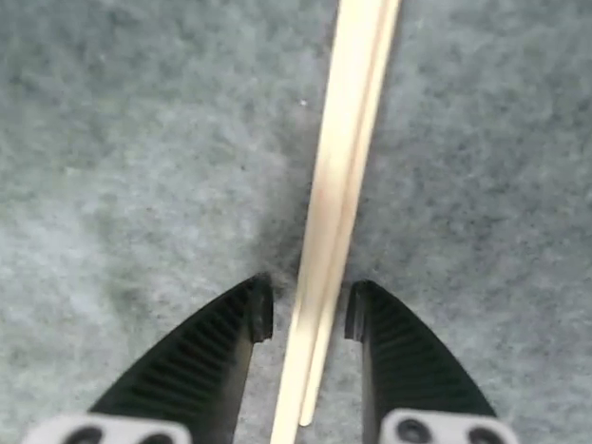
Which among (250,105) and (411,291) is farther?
(411,291)

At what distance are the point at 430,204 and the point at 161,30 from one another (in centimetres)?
8.0

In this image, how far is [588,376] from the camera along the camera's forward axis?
0.144m

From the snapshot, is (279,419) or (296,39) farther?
(279,419)

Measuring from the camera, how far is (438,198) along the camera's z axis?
11.6cm

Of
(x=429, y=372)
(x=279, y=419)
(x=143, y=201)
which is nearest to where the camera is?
(x=429, y=372)

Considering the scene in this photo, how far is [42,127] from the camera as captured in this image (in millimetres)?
109

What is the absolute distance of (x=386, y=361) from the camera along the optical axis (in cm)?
9.4

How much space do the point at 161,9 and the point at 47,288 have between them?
0.286ft

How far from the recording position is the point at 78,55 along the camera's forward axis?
0.332 ft

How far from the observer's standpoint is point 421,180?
11.4 cm

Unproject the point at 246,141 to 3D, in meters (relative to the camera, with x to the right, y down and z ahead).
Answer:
(-0.013, -0.021, 0.110)

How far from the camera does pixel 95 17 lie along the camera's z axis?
0.321ft

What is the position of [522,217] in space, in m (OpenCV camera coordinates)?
(0.062, -0.001, 0.118)

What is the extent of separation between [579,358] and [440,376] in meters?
0.080

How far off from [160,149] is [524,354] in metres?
0.127

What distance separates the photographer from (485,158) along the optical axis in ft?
0.366

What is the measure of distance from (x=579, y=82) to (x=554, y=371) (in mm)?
93

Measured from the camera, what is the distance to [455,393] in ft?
0.287

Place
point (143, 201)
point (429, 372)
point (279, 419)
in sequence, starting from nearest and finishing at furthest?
point (429, 372), point (143, 201), point (279, 419)

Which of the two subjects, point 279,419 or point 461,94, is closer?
point 461,94

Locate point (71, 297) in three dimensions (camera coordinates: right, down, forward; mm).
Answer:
(-68, 23, 131)

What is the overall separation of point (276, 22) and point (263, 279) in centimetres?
6.8
